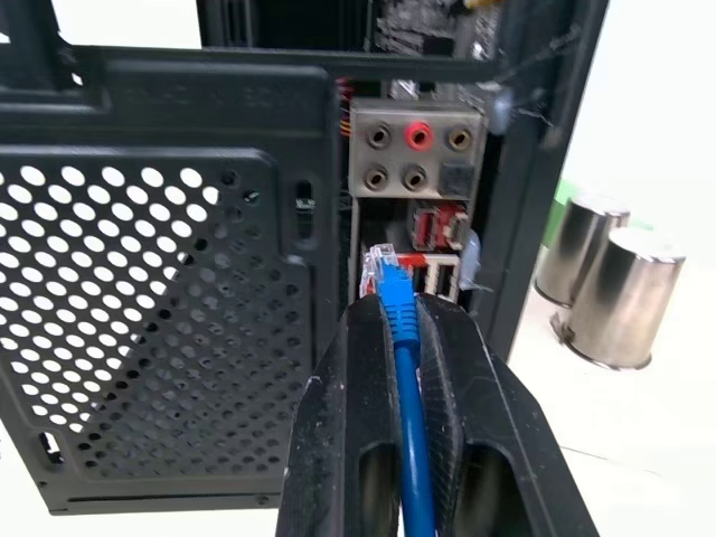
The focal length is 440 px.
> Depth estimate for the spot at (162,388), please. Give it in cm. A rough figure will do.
Approx. 17 centimetres.
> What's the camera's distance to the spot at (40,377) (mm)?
Approx. 159 millimetres.
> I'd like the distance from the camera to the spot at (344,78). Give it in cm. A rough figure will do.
Approx. 12 centimetres.
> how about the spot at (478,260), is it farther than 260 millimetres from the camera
Nope.
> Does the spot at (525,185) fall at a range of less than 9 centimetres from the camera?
Nope.
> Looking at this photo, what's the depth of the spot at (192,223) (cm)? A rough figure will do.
Approx. 13 centimetres.
